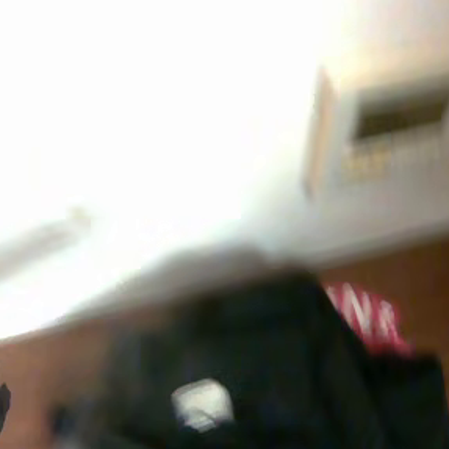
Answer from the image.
[request] Teleop here, how wide is the small white logo so I can set the jaws? Tell me briefly.
[reply] My estimate is 3.8 cm.
[request] Estimate how far from the lens the black garment @ (340, 410) is. Tell me briefly.
[reply] Looks like 33.1 cm.
[request] What depth does the camera see the small white logo at? Tell me briefly.
[reply] 35.5 cm, roughly.
